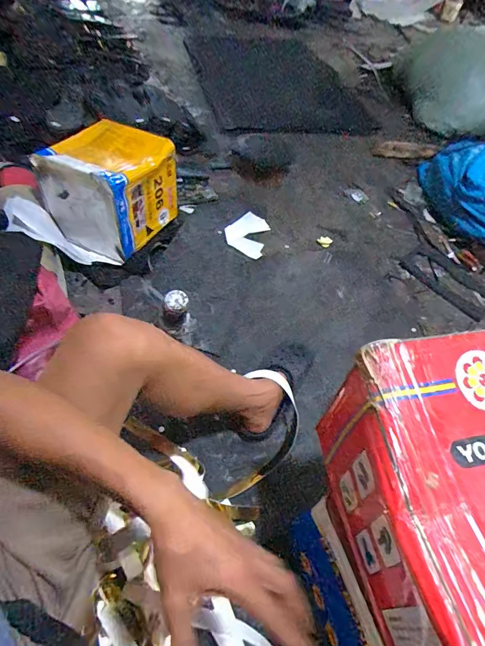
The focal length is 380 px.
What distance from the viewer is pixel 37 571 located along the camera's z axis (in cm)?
41.4

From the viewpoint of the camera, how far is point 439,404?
1.272 feet

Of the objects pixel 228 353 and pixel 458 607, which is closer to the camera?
pixel 458 607

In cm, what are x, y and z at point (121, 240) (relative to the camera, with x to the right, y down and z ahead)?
(-29.7, -20.2, 92.6)

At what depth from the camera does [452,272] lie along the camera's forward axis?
45.72 inches

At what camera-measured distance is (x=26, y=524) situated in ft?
1.347

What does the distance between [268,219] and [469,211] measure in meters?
0.633

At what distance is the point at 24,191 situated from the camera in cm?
87.0

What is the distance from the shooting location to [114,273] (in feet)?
3.145

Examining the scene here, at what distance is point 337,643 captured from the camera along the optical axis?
23.43 inches

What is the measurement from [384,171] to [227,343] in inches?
42.36

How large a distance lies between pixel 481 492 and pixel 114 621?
0.585 m

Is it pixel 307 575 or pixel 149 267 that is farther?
pixel 149 267

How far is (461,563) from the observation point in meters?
0.311

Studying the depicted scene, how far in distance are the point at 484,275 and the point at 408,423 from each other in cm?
99.8

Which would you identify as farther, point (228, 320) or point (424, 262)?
point (424, 262)

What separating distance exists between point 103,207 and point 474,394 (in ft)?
2.625

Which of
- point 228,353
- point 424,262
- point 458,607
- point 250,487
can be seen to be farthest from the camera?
point 424,262

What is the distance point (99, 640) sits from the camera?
56.8cm

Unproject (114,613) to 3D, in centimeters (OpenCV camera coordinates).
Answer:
(-20.5, 46.5, 60.2)

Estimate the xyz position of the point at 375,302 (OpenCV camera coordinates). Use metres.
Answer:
(0.361, -0.056, 1.023)

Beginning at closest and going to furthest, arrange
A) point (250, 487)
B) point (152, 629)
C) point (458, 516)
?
point (458, 516), point (152, 629), point (250, 487)

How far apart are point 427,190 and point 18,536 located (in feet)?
4.582
